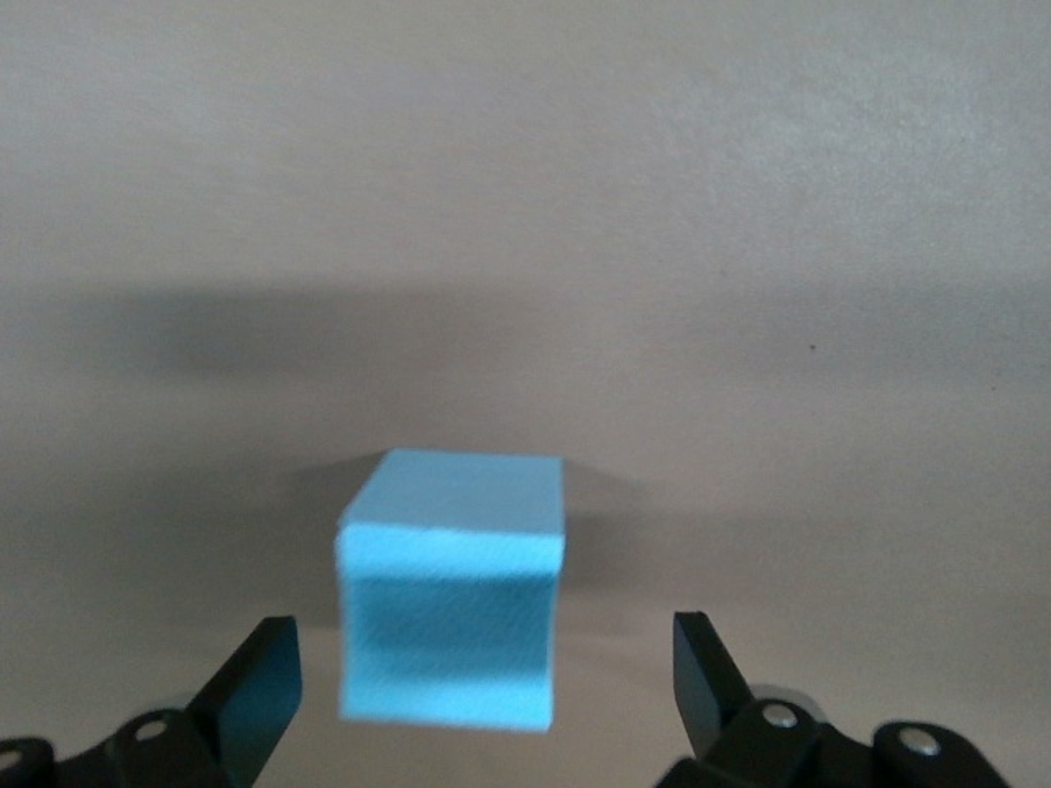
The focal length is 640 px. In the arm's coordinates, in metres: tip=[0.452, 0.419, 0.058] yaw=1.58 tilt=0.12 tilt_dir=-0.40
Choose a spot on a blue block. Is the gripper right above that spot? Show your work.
Blue block: pixel (452, 595)
Spot straight below the gripper: (487, 627)
Error right in the picture ≈ -0.007 m
Error up in the picture ≈ 0.014 m
Picture right, in the arm's axes = (cos(yaw), sin(yaw)) = (cos(1.58), sin(1.58)) = (-0.009, 1.000)
Picture up, in the arm's axes = (-sin(yaw), cos(yaw)) = (-1.000, -0.009)
Move = error right · picture right + error up · picture up = -0.007 · (-0.009, 1.000) + 0.014 · (-1.000, -0.009) = (-0.014, -0.007) m
Goal = tip + move = (0.452, 0.419) + (-0.014, -0.007) = (0.438, 0.412) m
Length of the move = √((-0.014)² + (-0.007)²) = 0.016 m
Lined up (within 0.02 m)? 0.016 < 0.02, so yes
